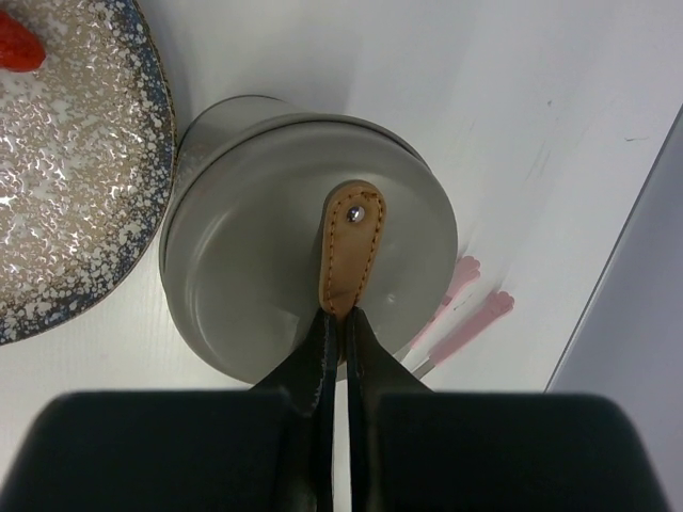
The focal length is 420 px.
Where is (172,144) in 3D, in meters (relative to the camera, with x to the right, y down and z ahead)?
(-0.103, -0.069, 0.246)

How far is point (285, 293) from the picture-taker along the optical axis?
147 mm

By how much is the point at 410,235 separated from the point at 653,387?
0.48 meters

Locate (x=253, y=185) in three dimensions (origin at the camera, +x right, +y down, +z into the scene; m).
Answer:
(-0.029, -0.023, 0.129)

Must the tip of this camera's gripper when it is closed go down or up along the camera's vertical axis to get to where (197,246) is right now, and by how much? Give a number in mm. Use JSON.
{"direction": "up", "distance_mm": 24}

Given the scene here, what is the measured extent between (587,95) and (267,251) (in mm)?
348

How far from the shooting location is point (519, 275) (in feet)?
1.35

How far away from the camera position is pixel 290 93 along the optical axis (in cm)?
27.3

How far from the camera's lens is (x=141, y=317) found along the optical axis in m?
0.30

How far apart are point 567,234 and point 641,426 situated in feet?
0.84

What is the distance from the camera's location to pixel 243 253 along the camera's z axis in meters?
0.14

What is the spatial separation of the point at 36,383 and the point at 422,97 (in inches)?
13.44

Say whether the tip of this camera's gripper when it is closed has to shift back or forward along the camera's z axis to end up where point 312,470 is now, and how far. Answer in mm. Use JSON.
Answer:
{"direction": "back", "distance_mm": 92}

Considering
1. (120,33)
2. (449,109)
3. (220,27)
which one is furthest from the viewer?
(449,109)

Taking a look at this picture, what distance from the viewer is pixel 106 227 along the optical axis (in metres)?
0.26

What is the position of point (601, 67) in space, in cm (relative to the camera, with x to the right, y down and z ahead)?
(21.6, -16.3, 35.0)

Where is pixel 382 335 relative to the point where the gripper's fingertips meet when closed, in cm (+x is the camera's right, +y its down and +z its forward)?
(1.6, 1.0, 1.6)

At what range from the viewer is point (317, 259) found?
145 millimetres

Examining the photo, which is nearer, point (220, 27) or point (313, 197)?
point (313, 197)

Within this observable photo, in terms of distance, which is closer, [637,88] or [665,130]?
[637,88]

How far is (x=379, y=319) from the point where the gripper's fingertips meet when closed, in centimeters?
1.9

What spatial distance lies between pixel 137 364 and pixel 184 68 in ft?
0.69

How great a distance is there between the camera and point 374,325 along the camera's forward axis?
162 millimetres

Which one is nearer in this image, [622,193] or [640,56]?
[640,56]

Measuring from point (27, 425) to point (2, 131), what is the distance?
208 millimetres

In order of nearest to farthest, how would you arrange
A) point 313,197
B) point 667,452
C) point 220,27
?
point 313,197, point 220,27, point 667,452

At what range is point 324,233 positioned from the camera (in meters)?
0.13
